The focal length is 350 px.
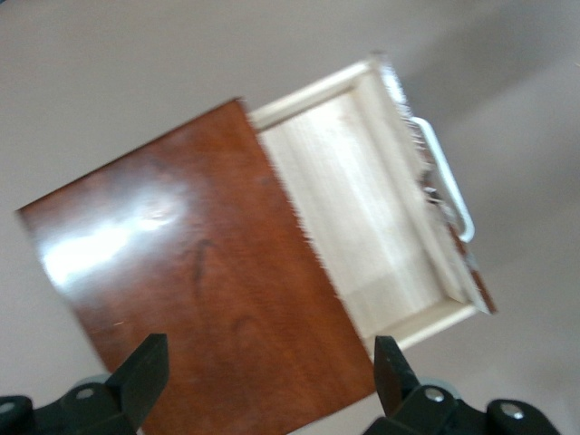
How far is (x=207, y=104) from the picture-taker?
0.55 metres

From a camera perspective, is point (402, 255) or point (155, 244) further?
point (402, 255)

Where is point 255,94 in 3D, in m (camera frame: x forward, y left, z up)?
(0.553, 0.060, 0.200)

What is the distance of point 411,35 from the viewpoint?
55.4cm

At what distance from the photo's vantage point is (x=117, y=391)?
113mm

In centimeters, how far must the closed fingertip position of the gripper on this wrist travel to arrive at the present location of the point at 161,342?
5.0

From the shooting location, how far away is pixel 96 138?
55.3cm

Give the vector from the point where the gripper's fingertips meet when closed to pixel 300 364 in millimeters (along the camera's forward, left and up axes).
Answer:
(207, -18, -90)

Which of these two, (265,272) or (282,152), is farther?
(282,152)

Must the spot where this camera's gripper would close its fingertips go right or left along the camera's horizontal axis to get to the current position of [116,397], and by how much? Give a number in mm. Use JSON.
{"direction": "left", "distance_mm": 46}

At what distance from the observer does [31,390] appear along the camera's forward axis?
0.58 metres

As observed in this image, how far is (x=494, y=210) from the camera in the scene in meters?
0.58

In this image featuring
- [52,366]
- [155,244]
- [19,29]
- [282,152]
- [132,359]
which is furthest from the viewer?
[52,366]

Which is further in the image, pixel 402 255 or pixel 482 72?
pixel 482 72

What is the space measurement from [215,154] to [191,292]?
143 millimetres

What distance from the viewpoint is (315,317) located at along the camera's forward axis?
0.37 metres

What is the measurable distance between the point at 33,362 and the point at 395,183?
2.111 feet

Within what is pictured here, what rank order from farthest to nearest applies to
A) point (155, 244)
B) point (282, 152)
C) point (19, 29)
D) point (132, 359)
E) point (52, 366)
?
1. point (52, 366)
2. point (19, 29)
3. point (282, 152)
4. point (155, 244)
5. point (132, 359)

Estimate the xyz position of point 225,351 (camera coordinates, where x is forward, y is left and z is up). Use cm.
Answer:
(36.7, 7.1, -13.6)

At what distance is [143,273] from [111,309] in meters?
0.05

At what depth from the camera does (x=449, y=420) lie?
95 millimetres

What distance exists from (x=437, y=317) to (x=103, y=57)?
613 millimetres

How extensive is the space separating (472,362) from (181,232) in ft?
1.76

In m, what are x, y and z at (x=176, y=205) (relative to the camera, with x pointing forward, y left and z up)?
(0.354, 0.118, 0.016)

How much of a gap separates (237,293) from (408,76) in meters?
0.44

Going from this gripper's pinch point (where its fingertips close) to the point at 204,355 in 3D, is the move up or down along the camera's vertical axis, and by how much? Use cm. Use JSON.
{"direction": "down", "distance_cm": 7.9}

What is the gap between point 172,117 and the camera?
553 mm
